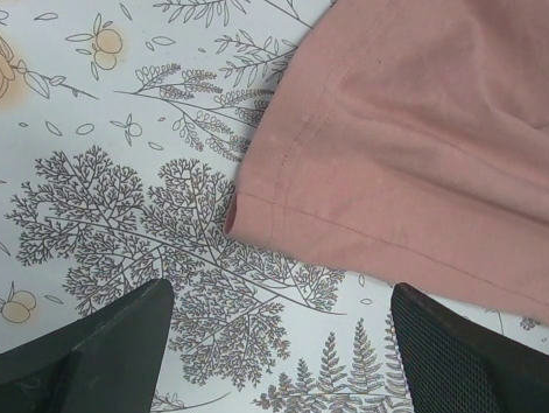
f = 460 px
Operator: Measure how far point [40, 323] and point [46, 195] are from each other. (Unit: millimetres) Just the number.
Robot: 56
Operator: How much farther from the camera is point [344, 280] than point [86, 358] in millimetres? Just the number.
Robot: 147
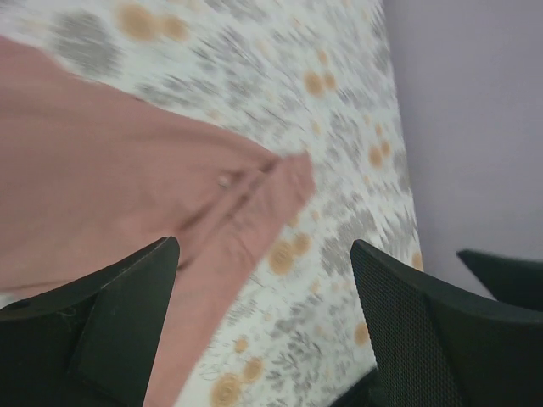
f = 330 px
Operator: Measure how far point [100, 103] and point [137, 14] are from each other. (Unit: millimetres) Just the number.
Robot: 101
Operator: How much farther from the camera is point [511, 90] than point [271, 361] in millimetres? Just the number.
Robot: 111
